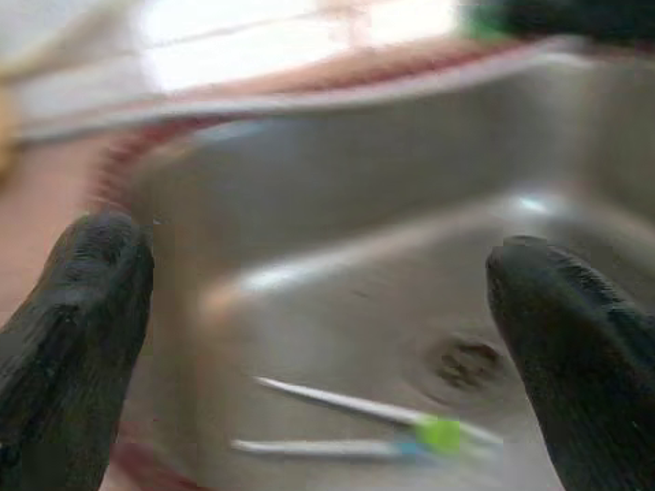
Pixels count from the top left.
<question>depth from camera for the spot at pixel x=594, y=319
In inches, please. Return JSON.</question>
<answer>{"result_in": 3.0}</answer>
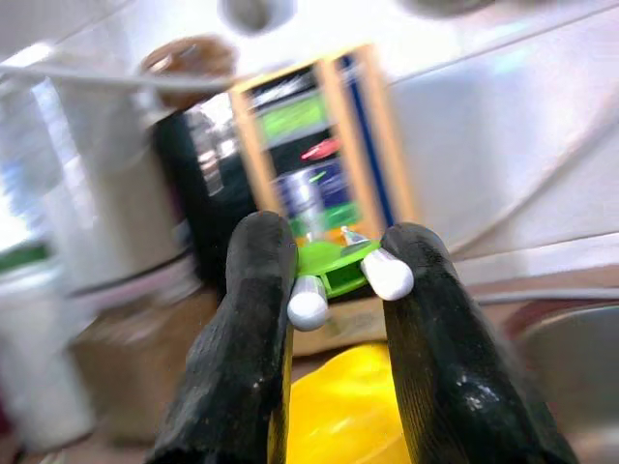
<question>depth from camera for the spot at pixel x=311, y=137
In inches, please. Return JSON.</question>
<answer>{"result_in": 13.9}</answer>
